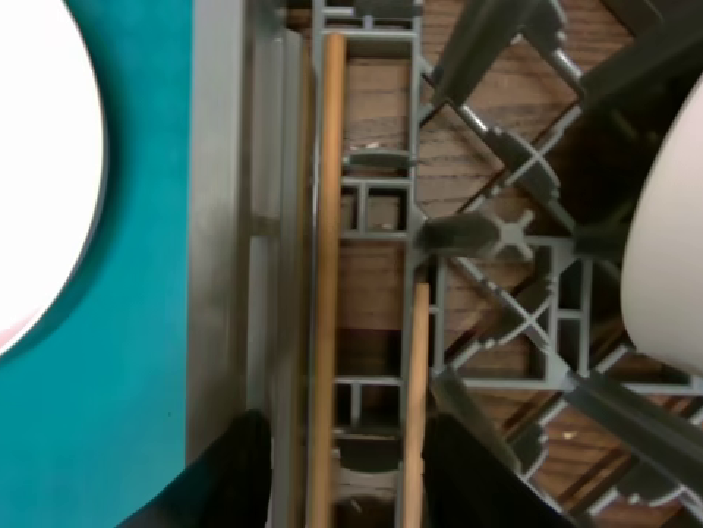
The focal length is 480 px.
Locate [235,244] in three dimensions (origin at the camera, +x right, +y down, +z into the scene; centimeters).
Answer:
(-2.1, -0.4, 8.7)

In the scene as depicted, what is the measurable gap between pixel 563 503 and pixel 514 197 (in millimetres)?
119

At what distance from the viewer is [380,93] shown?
0.585 feet

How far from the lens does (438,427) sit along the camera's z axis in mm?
84

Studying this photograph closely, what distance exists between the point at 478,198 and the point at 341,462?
0.107 meters

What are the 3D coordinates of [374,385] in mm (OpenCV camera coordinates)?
(8, 45, 176)

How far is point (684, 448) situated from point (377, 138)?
0.132m

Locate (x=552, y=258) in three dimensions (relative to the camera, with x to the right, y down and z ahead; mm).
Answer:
(71, -2, 168)

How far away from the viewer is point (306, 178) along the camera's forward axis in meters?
0.147

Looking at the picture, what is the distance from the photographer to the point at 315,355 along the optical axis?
0.160 meters

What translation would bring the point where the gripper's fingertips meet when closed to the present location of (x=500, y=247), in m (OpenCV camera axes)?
(0.031, -0.038, 0.000)

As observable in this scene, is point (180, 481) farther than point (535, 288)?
No

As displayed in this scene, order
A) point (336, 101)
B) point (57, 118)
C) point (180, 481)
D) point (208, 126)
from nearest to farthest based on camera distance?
1. point (180, 481)
2. point (208, 126)
3. point (336, 101)
4. point (57, 118)

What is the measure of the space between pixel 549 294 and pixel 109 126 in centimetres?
17.5

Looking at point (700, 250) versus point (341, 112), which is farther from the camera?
point (341, 112)

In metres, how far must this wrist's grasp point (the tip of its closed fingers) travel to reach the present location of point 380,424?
0.082

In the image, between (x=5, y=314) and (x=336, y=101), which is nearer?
(x=336, y=101)

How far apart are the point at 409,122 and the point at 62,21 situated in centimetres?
13.1

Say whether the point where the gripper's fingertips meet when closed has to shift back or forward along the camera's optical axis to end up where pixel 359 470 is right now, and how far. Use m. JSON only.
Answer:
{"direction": "forward", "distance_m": 0.070}

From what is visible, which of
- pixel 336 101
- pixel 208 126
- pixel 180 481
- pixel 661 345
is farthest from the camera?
pixel 336 101

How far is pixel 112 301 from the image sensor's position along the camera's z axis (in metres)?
0.186

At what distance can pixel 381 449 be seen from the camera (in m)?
0.167

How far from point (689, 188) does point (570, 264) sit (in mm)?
75

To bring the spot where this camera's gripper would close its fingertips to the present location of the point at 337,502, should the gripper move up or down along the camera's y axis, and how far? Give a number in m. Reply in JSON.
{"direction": "down", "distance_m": 0.059}

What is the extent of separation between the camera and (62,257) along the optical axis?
181 mm

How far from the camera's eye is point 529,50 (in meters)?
0.177

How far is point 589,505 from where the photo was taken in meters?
0.173
